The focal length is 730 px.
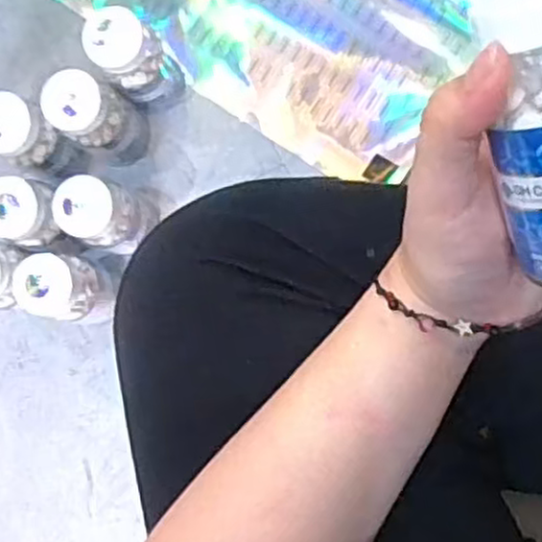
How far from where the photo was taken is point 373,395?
11.47 inches

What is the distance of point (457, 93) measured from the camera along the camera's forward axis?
222 millimetres

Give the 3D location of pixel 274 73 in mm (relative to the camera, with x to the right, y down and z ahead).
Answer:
(5, -156, 593)

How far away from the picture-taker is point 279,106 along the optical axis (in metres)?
0.593

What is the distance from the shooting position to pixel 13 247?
540mm

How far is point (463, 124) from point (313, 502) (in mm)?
164

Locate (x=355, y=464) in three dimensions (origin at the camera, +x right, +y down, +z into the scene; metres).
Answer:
(0.035, 0.080, 0.297)

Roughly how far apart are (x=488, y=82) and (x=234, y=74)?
0.401 m

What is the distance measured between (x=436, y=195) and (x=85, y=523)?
461 mm

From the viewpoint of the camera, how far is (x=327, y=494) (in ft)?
0.975

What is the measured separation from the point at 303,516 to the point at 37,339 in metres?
0.369

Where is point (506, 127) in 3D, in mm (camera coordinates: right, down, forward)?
(75, -45, 231)

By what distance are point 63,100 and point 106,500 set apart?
311 millimetres

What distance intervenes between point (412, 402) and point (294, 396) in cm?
5.3

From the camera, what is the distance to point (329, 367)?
1.019ft

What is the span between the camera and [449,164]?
0.237m

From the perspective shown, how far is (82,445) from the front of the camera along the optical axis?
593mm

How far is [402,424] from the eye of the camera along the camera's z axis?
29.9 cm
